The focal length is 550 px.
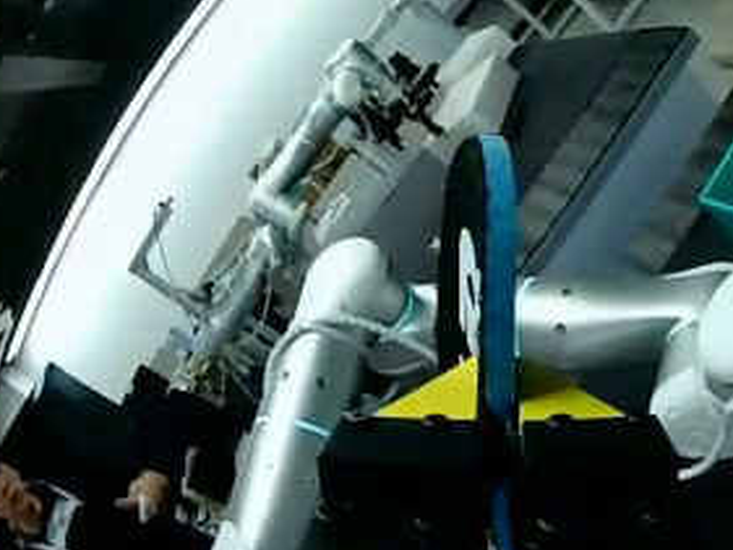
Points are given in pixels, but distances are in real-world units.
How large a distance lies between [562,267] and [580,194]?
19.4cm

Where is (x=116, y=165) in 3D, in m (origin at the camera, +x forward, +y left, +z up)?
(4.600, 2.334, 0.857)

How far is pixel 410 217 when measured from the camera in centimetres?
220.6

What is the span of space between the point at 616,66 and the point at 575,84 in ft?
0.60

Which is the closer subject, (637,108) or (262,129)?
(637,108)

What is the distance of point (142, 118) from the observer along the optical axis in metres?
4.47

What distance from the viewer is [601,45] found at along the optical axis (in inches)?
61.72

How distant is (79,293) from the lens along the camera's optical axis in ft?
16.29

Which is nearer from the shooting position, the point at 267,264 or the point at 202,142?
the point at 267,264

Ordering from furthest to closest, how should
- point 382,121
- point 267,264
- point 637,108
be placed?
point 382,121
point 267,264
point 637,108

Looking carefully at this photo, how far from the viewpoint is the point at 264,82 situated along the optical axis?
14.555ft

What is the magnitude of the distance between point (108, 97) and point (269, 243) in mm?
3678

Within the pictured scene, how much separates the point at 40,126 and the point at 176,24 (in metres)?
1.66

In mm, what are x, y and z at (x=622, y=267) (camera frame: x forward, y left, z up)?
(988, -493, 4)

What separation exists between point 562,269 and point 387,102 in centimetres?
72.5

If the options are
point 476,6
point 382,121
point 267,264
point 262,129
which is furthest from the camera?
point 262,129

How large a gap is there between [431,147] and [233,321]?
102.1 centimetres

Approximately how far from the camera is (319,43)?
4346 millimetres

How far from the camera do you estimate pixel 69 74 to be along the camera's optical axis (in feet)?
12.01

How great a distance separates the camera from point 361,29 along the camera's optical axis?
431.9 cm

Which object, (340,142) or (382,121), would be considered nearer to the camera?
(382,121)

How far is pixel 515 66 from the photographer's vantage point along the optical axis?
6.977 ft

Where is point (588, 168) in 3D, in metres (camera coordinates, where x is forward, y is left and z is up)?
(1.286, -0.558, 0.264)
